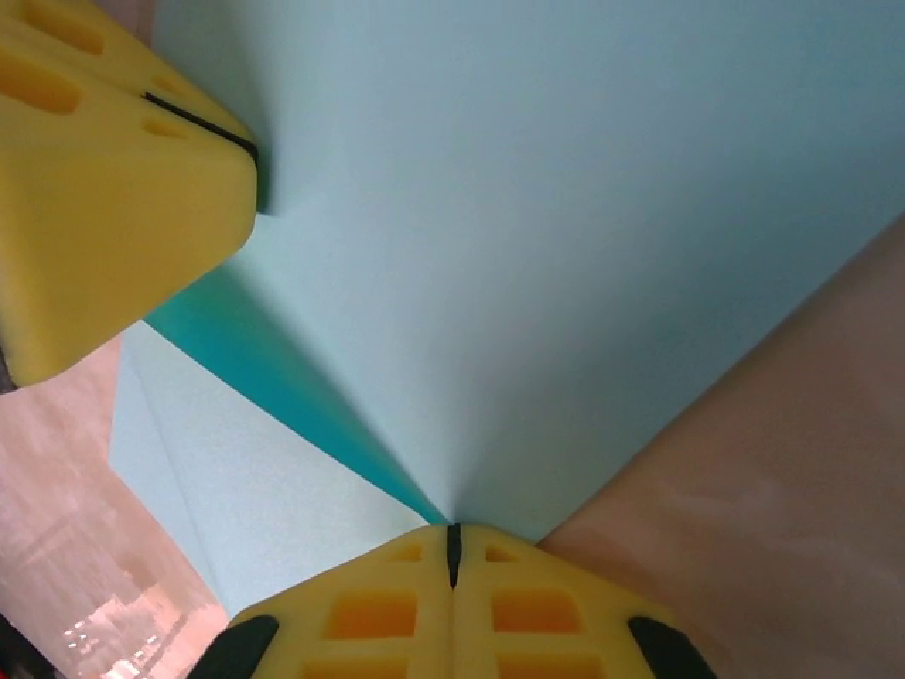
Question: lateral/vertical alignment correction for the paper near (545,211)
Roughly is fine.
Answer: Right by 1 cm; up by 6 cm.

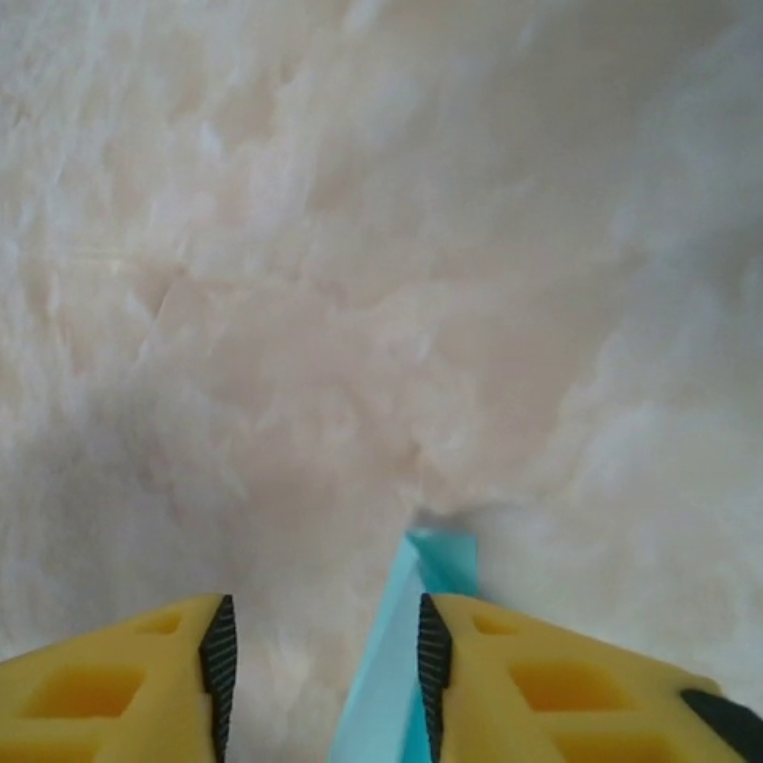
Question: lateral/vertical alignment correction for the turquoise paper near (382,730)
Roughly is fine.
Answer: Right by 2 cm; down by 11 cm.

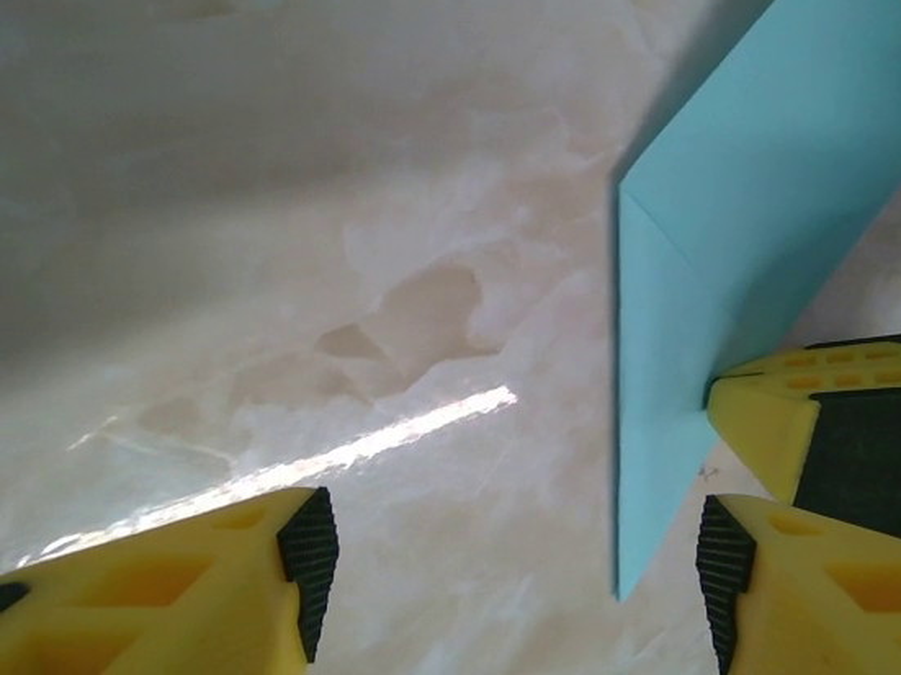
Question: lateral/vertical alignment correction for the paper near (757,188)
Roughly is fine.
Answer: Right by 8 cm; up by 1 cm.

